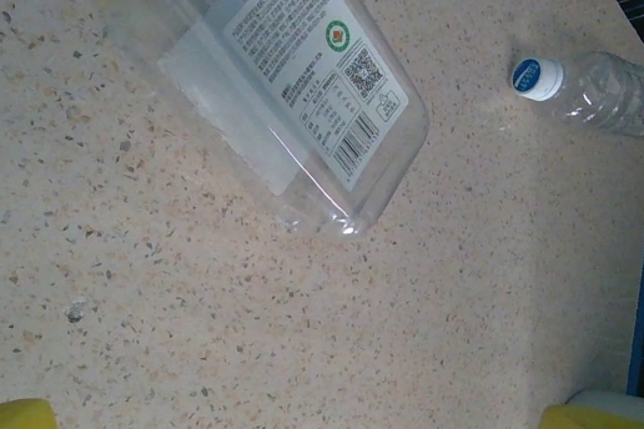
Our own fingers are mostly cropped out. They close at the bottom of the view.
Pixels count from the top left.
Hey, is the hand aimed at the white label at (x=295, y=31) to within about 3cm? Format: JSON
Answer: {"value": false}
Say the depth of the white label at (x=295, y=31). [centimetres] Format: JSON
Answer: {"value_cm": 19.3}
